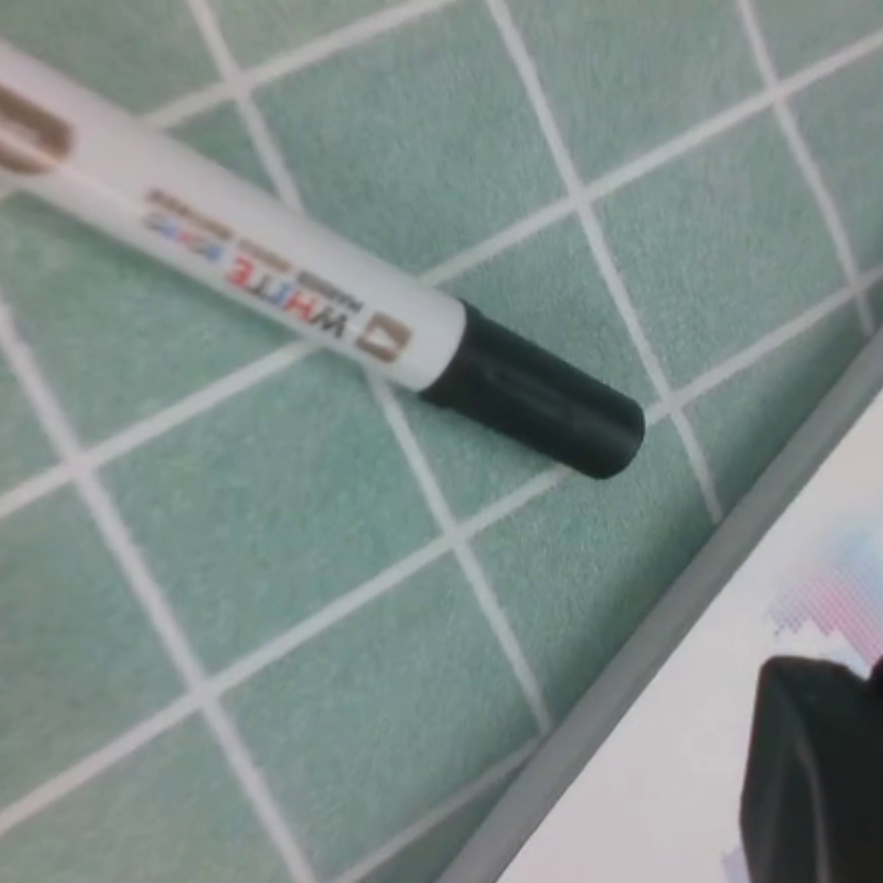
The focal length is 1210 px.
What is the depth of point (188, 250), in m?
0.170
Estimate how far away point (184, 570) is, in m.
0.183
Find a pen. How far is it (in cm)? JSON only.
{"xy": [222, 280], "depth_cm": 17.3}
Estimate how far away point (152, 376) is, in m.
0.181
